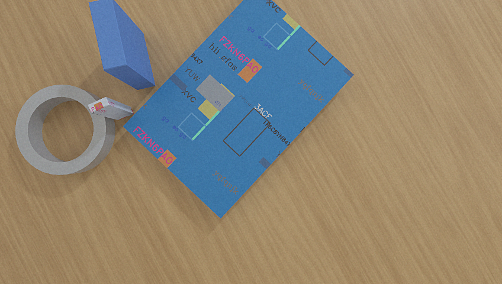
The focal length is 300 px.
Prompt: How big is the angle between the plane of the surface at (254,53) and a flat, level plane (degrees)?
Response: 0

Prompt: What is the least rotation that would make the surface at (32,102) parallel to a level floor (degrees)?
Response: 0

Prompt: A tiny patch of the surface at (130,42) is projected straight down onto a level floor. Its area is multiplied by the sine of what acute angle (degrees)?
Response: 0

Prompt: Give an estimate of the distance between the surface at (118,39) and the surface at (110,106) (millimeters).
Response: 68

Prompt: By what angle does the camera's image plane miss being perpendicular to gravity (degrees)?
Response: 2

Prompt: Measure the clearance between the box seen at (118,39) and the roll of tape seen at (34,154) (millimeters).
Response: 42

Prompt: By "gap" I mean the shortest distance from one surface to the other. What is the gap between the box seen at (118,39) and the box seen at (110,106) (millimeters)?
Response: 22

